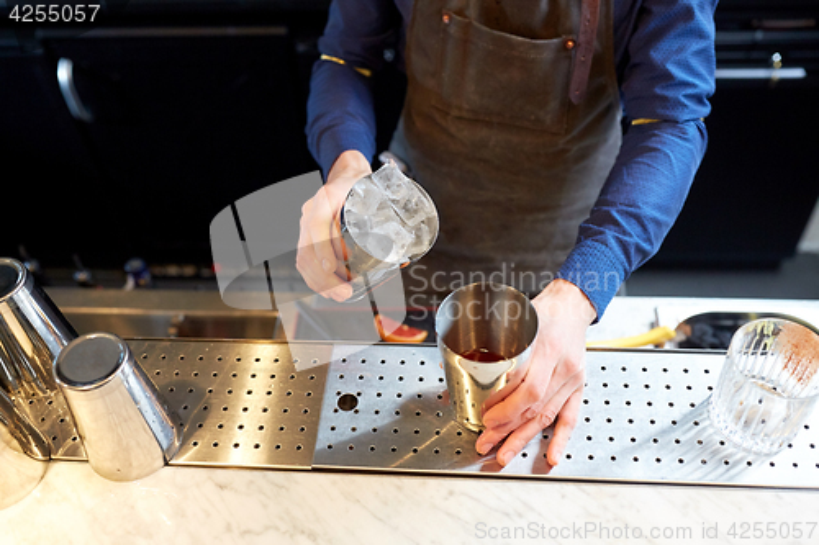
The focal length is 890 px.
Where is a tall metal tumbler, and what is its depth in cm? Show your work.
Location: (484, 346)
Edge pixels: (469, 429), (495, 283)
Span in pixels = √((495 − 469)² + (429 − 283)²) = 148 px
True span ≈ 14.5 cm
Depth = focal length × true span / span in pixels = 890 × 14.5 / 148 = 87.2 cm
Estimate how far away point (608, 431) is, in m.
0.872
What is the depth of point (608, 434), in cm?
87.0
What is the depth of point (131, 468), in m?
0.846
